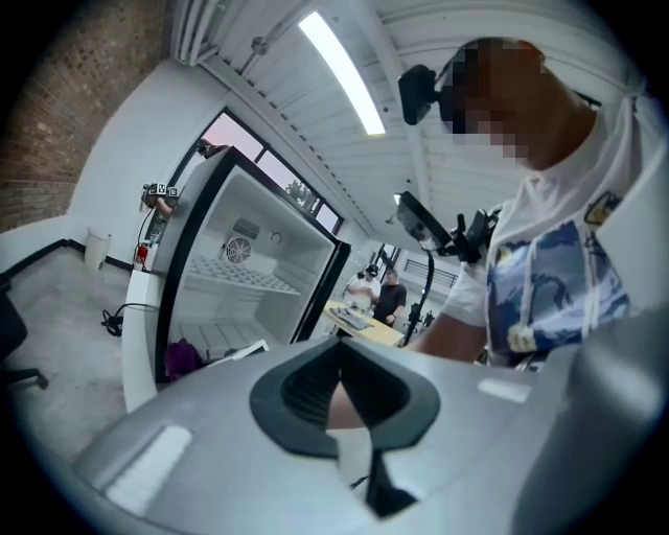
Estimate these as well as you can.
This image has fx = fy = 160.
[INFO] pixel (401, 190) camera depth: 233 cm
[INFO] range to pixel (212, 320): 43 cm
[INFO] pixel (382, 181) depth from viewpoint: 234 cm
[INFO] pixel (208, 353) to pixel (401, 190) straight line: 283 cm
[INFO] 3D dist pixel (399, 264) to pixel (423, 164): 326 cm
